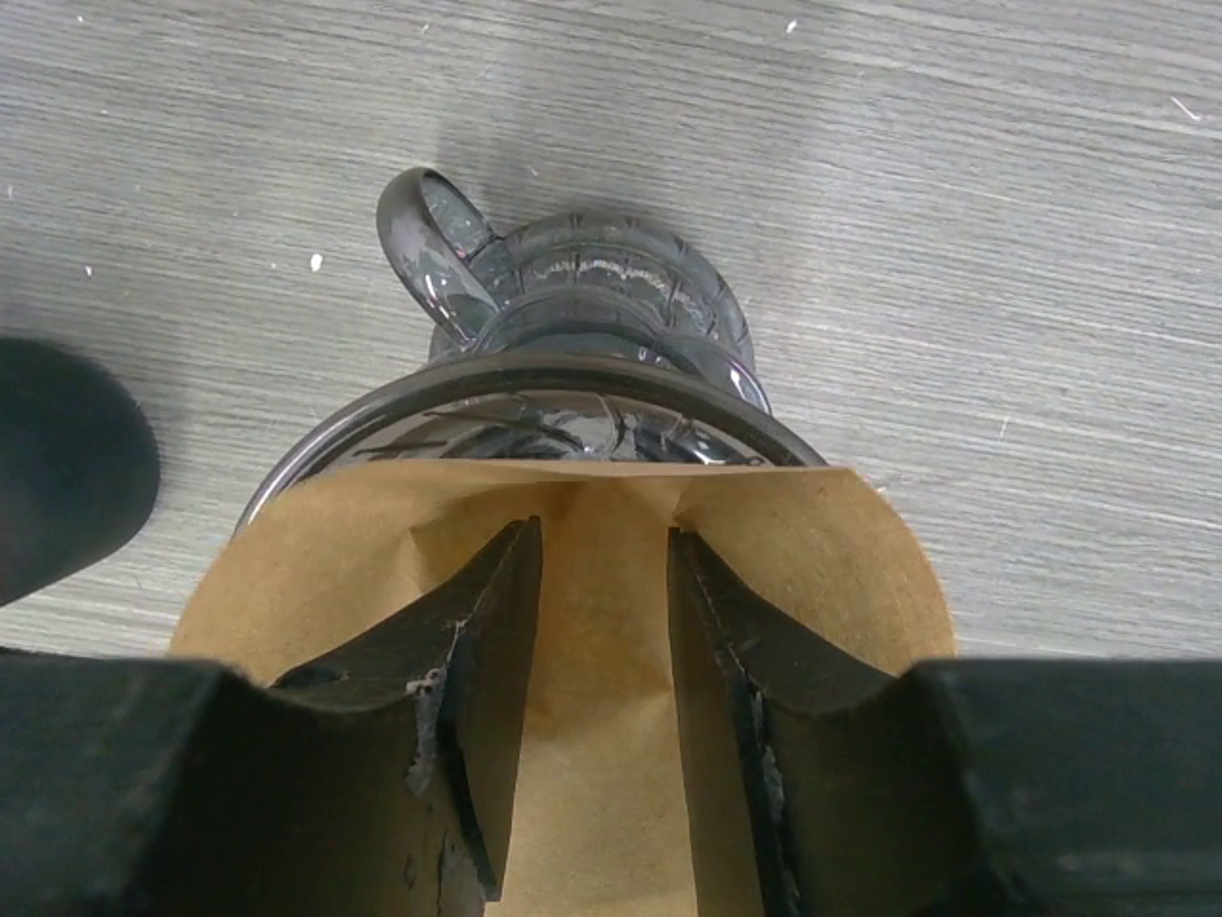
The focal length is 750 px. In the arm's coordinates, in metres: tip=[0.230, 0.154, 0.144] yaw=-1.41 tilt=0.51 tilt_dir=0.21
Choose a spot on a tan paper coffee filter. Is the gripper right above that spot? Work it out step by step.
Tan paper coffee filter: pixel (358, 539)
Spot straight below the gripper: (600, 548)
Gap right in the image ≈ -0.034 m
Gap up in the image ≈ 0.019 m
Image right, in the arm's axes = (cos(yaw), sin(yaw)) = (cos(-1.41), sin(-1.41)) = (0.160, -0.987)
Image up, in the arm's axes = (-sin(yaw), cos(yaw)) = (0.987, 0.160)
Move = gap right × image right + gap up × image up = -0.034 × (0.160, -0.987) + 0.019 × (0.987, 0.160) = (0.013, 0.037) m
Target = tip + move = (0.230, 0.154) + (0.013, 0.037) = (0.243, 0.191) m
Length of the move = √(0.013² + 0.037²) = 0.039 m
Lined up (within 0.02 m)? 0.039 ≥ 0.02, so no
